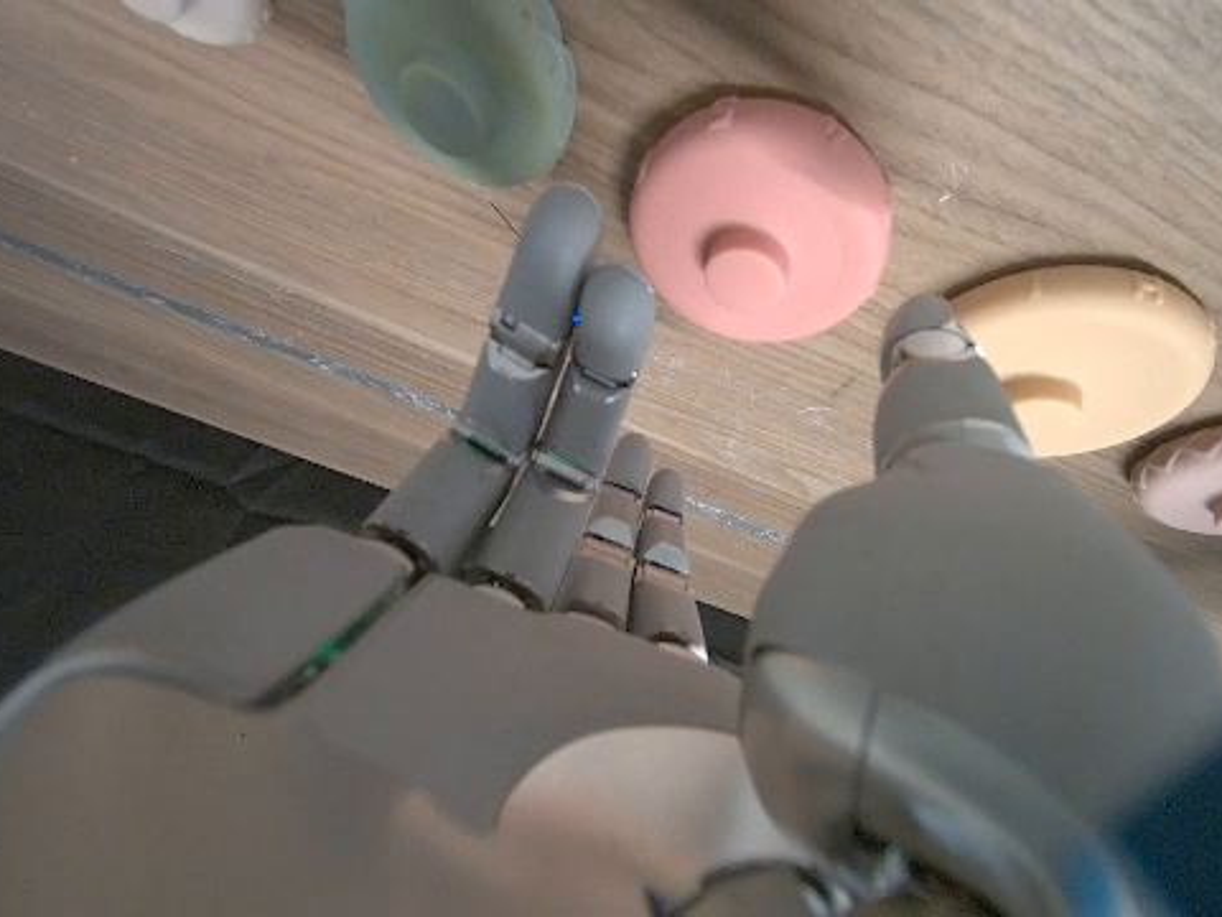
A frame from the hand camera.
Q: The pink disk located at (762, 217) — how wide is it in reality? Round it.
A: 8cm
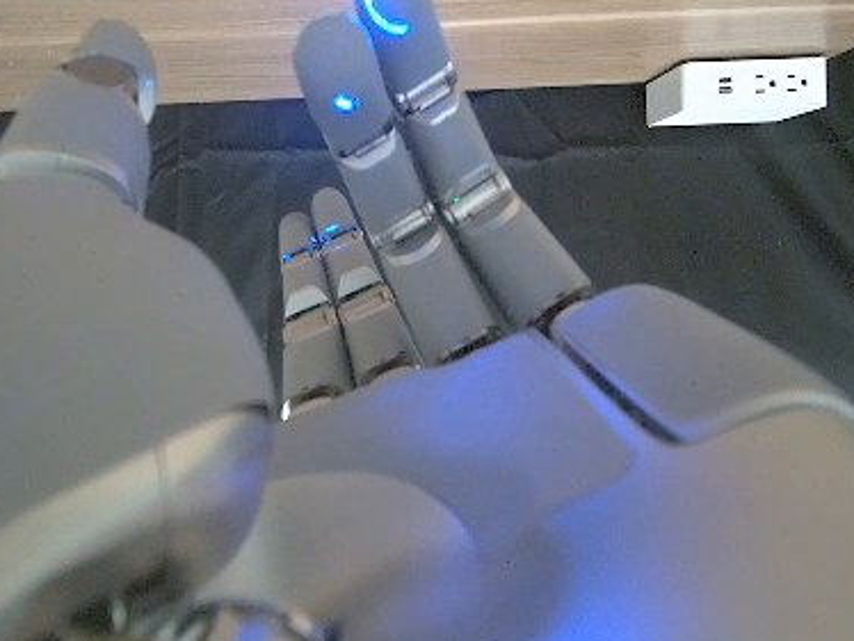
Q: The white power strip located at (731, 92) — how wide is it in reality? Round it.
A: 6cm
